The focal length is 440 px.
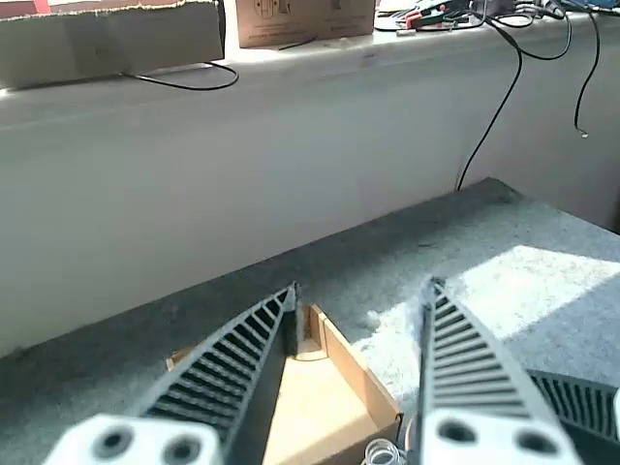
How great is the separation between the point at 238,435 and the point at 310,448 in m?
0.317

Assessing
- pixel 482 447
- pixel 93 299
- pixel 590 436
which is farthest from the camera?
pixel 93 299

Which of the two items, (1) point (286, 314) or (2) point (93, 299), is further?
(2) point (93, 299)

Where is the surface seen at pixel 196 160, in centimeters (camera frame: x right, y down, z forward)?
(-12.6, -7.9, 48.6)

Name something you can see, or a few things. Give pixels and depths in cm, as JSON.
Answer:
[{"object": "box", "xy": [320, 408], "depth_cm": 40.0}]

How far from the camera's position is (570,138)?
933 millimetres

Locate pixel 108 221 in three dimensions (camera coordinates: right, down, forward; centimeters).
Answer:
(-21.2, -1.0, 46.1)

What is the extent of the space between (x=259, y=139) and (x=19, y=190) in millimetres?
247

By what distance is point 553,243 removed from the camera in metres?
0.622

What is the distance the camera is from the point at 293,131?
21.29 inches

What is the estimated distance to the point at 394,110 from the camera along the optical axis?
2.038 ft

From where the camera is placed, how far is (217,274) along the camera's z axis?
1.870 feet

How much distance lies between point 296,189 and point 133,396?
1.011ft

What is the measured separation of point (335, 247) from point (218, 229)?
17.4 centimetres

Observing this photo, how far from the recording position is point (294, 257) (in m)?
0.607

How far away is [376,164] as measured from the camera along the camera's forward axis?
645 millimetres

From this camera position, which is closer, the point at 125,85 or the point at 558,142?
the point at 125,85

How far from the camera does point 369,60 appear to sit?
1.786 ft
